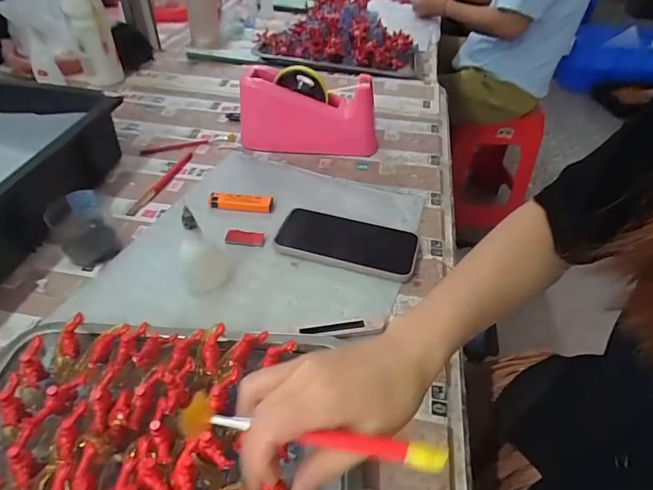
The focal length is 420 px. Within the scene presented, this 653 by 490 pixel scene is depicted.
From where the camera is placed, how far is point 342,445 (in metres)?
0.228

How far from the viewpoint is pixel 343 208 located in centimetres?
53.5

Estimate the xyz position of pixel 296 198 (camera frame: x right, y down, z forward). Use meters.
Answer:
(-0.039, -0.062, 0.553)

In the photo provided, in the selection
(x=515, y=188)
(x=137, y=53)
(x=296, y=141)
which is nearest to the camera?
(x=296, y=141)

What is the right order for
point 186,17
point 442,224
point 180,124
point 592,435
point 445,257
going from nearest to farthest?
point 592,435 → point 445,257 → point 442,224 → point 180,124 → point 186,17

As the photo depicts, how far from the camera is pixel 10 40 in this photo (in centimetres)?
87.1

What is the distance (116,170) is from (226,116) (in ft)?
0.687

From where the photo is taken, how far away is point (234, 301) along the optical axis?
43.8cm

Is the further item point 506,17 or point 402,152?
point 506,17

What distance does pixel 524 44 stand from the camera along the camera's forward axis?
1149 millimetres

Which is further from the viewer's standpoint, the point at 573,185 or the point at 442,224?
the point at 442,224

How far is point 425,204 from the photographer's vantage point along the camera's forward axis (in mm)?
562

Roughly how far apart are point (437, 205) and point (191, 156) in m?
0.373

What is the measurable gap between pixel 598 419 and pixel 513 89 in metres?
1.115

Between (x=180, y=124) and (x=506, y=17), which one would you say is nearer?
(x=180, y=124)

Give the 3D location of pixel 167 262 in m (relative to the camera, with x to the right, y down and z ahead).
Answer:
(-0.183, 0.020, 0.483)

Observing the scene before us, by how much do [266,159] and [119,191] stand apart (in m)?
0.211

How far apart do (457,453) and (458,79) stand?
1168mm

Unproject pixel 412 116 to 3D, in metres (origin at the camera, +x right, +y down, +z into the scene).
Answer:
(0.149, -0.223, 0.733)

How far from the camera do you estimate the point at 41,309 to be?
0.436 m

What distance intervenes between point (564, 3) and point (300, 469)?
52.05 inches

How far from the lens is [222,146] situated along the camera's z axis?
669 mm

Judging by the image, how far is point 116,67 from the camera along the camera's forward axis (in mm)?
841
